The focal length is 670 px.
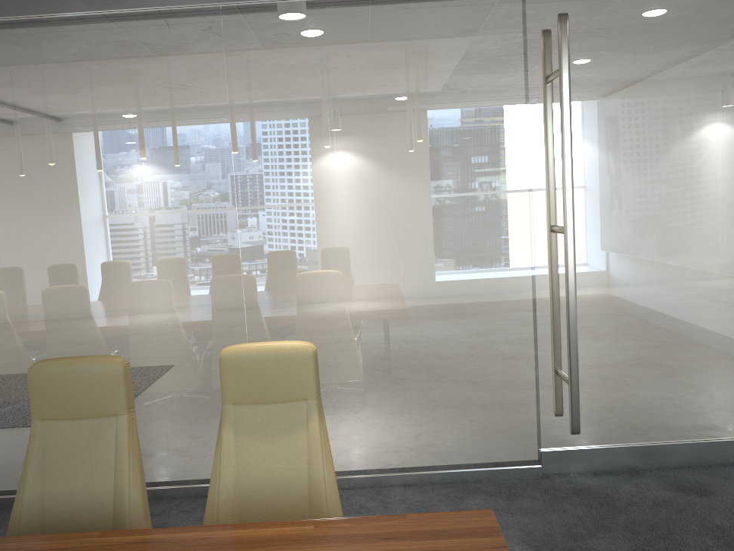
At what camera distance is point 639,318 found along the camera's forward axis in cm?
468

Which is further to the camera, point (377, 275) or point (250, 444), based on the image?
point (377, 275)

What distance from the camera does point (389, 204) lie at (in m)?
4.56

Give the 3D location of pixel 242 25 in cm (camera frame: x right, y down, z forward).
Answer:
(-82, -165, 443)

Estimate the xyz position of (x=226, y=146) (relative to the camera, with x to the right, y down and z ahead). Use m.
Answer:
(-0.94, -0.87, 4.51)

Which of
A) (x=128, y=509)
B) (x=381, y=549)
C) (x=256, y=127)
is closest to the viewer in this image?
(x=381, y=549)

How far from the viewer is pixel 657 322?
4680 millimetres

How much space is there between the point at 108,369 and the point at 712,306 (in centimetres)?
393

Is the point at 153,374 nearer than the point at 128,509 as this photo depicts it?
No

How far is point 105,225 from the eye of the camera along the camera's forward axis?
180 inches

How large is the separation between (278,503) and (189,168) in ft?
8.23

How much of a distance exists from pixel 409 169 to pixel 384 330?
1.12 meters

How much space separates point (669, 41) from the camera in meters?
4.48

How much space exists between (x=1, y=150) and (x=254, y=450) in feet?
9.84

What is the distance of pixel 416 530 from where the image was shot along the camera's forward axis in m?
2.24

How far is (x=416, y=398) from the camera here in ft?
15.4

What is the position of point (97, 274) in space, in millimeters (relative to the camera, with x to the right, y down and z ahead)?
(-1844, -5, 4601)

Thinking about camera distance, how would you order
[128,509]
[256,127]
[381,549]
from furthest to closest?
[256,127]
[128,509]
[381,549]

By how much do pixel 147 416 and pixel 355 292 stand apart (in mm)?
1701

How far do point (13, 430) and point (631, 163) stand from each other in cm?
465

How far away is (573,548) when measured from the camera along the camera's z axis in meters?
3.78

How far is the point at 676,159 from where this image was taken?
4.57 m

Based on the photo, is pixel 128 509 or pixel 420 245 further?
pixel 420 245
